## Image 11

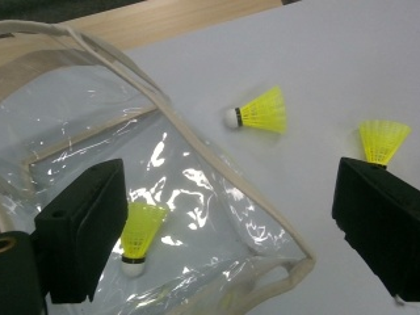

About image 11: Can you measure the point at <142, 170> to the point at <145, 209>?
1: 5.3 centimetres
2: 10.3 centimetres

1: 5.3 centimetres

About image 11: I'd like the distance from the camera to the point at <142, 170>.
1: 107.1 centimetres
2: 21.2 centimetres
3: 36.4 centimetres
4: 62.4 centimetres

3: 36.4 centimetres

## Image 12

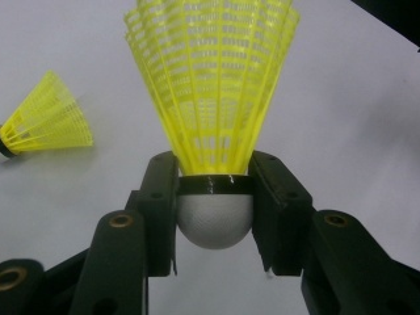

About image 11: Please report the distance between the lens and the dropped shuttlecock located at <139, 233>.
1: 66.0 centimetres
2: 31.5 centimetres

2: 31.5 centimetres

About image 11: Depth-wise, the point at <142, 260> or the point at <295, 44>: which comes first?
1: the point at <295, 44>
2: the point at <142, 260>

2: the point at <142, 260>

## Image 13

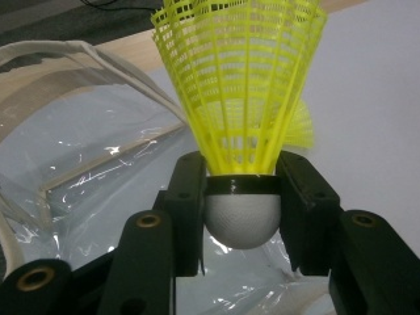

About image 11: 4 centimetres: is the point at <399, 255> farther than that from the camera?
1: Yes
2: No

1: Yes

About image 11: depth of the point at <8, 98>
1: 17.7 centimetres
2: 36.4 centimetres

2: 36.4 centimetres

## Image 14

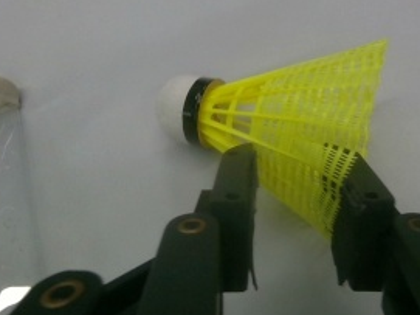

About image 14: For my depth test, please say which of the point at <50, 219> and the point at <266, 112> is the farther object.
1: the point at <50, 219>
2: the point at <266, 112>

1: the point at <50, 219>

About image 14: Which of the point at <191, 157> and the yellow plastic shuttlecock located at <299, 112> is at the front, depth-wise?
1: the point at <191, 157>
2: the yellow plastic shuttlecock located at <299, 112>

2: the yellow plastic shuttlecock located at <299, 112>

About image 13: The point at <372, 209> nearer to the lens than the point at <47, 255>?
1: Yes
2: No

2: No

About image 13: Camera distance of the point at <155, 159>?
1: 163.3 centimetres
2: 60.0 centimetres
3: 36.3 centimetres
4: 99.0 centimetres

3: 36.3 centimetres

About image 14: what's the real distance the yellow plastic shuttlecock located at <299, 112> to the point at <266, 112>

1.0 centimetres

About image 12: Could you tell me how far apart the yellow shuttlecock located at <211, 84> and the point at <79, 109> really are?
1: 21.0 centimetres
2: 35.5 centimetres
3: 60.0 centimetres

1: 21.0 centimetres

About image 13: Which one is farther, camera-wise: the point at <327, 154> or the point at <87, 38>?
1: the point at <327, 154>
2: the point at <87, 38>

2: the point at <87, 38>

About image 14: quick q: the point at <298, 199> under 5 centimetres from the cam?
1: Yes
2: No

2: No

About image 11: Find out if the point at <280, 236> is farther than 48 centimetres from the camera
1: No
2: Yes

1: No

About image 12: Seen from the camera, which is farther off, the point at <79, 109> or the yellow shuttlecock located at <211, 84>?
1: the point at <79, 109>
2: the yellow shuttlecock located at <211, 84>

1: the point at <79, 109>

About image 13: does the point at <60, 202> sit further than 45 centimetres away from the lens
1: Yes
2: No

2: No

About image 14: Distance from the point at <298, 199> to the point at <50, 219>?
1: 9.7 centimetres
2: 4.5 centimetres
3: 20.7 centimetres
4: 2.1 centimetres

1: 9.7 centimetres

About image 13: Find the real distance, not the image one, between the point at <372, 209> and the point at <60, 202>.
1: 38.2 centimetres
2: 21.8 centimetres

1: 38.2 centimetres

